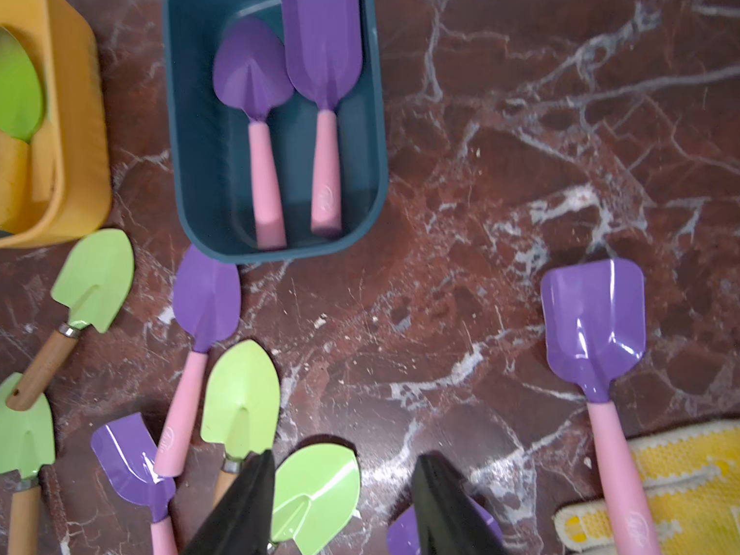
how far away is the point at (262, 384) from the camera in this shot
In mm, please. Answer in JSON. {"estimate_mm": 300}
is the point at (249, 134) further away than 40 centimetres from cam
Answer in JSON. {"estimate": false}
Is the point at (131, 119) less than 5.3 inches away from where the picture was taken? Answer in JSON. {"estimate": false}
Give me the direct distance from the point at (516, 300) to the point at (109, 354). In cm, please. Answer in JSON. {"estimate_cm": 40.0}
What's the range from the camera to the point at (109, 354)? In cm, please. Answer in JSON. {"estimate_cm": 32.0}
